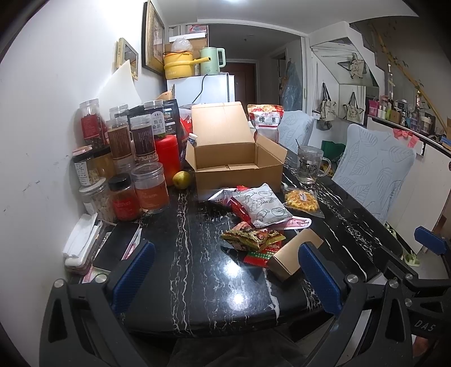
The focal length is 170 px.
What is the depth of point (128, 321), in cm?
17.3
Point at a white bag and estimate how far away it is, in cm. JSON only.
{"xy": [354, 112], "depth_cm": 188.7}
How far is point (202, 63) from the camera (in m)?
1.062
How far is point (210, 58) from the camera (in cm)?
102.1
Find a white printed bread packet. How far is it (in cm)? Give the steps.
Location: (265, 209)
Opposite edges: (250, 188), (275, 223)
Span in pixels = sqrt((275 - 250)**2 + (223 - 188)**2) = 43 px
Real span ~ 8.5 cm
Distance = focal length * real span / span in pixels = 170 * 8.5 / 43 = 33.6 cm
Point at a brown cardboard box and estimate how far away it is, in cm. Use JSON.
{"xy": [284, 263], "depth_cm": 22.9}
